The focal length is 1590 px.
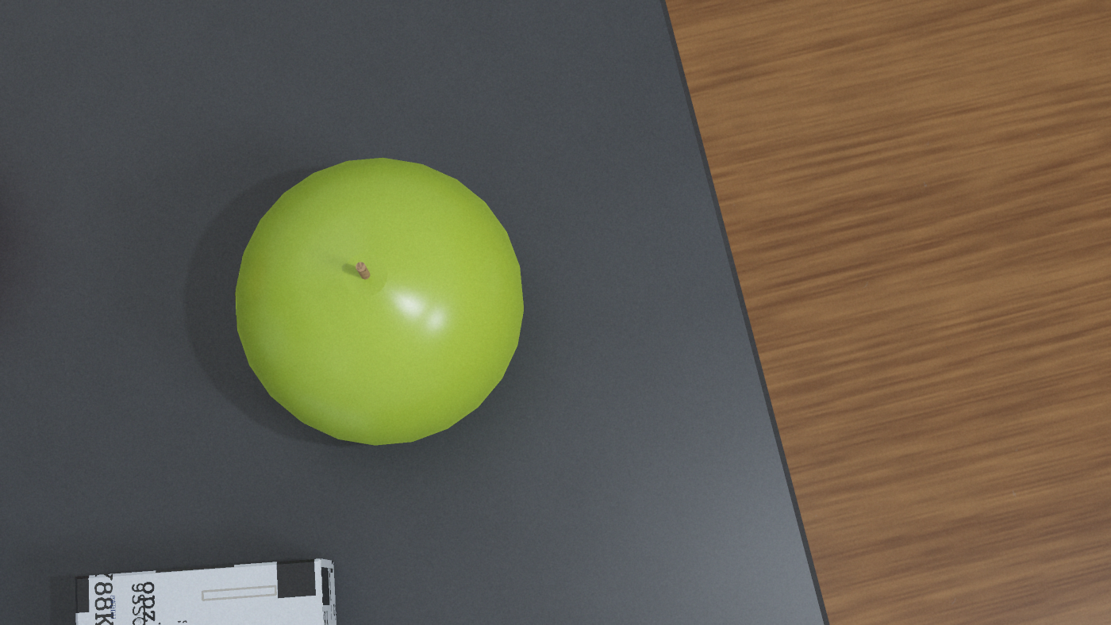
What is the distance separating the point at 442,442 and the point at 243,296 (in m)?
0.083

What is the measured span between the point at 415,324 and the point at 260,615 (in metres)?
0.098

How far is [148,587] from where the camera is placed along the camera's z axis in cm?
44.6

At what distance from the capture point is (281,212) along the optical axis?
0.430 m

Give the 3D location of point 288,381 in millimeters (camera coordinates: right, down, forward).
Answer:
(-71, 19, 425)

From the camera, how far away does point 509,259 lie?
1.436ft

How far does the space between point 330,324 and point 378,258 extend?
2.1 cm

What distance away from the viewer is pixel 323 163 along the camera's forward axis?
49.6 centimetres

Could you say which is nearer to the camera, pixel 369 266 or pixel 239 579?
pixel 369 266

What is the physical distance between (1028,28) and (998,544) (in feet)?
1.452

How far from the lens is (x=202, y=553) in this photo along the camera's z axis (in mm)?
475

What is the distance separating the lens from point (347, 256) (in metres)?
0.415

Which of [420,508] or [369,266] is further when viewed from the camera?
[420,508]

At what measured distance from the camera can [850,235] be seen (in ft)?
4.383

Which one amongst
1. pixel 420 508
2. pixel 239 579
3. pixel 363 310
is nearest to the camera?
pixel 363 310

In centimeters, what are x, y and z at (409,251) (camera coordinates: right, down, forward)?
(-3.8, -1.6, 41.7)

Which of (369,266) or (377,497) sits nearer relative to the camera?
(369,266)

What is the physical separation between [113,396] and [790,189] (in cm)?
93.1

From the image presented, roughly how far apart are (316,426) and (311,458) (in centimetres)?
4.5

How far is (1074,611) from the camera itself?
128.1 cm

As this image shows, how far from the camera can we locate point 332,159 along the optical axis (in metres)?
0.497

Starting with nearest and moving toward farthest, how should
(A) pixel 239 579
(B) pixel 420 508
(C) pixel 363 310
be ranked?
(C) pixel 363 310 < (A) pixel 239 579 < (B) pixel 420 508

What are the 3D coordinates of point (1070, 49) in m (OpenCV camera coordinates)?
(0.442, -0.226, 1.365)
